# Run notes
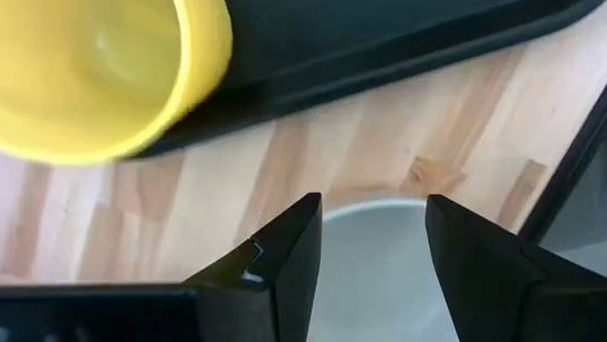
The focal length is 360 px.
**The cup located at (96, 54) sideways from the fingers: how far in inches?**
For the cup located at (96, 54): 5.7 in to the left.

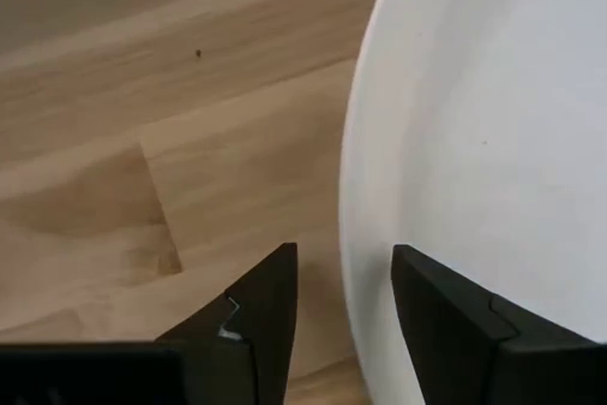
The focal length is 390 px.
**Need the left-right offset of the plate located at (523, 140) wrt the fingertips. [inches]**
Roughly 2.2 in to the right.

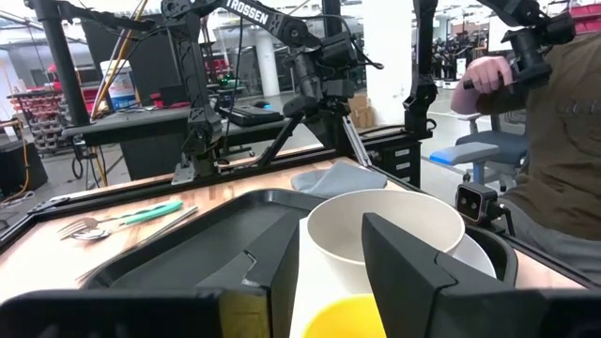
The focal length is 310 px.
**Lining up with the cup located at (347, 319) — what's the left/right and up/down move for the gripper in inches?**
0.8 in to the right and 4.3 in down to line up with the cup located at (347, 319).

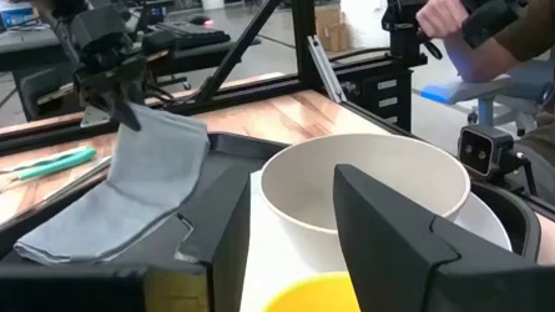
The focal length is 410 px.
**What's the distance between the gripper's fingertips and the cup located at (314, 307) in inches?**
approx 5.1 in

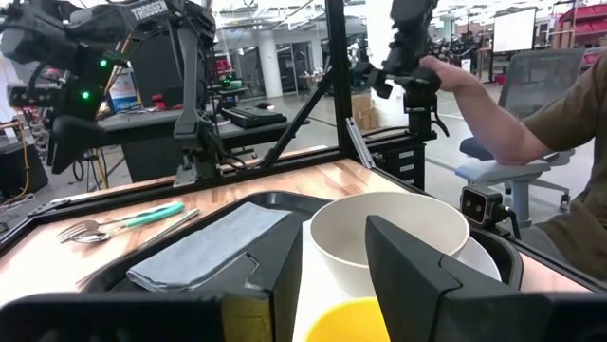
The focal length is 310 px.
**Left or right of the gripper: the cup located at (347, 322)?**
Right.

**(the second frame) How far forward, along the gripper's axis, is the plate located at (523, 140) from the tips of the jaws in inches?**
That'd be 0.9 in.

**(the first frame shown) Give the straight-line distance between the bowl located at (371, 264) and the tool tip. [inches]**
My estimate: 6.9 in.

